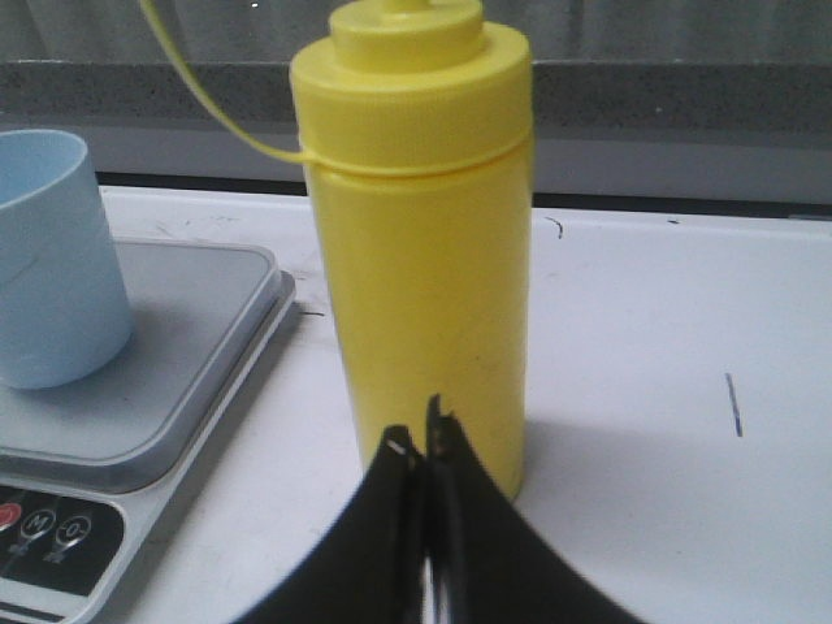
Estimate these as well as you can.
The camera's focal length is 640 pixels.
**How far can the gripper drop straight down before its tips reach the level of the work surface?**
About 11.3 cm.

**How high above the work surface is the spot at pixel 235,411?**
About 0.0 cm.

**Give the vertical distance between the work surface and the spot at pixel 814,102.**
About 7.7 cm.

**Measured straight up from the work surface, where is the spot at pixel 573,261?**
About 0.0 cm.

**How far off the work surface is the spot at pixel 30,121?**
About 5.0 cm.

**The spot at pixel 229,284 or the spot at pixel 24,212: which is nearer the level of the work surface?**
The spot at pixel 229,284.

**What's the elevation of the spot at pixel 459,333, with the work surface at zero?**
About 9.4 cm.

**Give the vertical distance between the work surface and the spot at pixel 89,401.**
About 3.6 cm.

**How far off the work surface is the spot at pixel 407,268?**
About 11.6 cm.

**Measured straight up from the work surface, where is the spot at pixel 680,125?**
About 6.2 cm.

